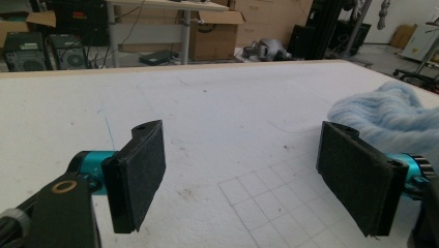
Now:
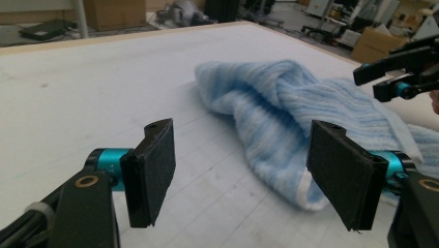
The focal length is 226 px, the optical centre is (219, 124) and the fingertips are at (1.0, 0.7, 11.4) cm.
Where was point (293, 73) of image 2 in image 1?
[406, 97]
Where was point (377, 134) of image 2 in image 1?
out of view
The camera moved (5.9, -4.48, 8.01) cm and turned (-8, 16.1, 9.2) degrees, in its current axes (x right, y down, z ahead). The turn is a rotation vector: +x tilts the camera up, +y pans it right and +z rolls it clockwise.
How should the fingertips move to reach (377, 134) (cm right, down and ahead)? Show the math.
Same point in image 1: out of view, so can't triangulate
Depth by eye ≈ 19.1 cm
Right of the camera ≈ 13.5 cm
Down from the camera ≈ 0.9 cm
Offset = (right, down, depth) - fingertips = (13.5, 0.9, 19.1) - (1.0, 0.7, 11.4) = (12.5, 0.2, 7.7) cm
Between the fingers? no
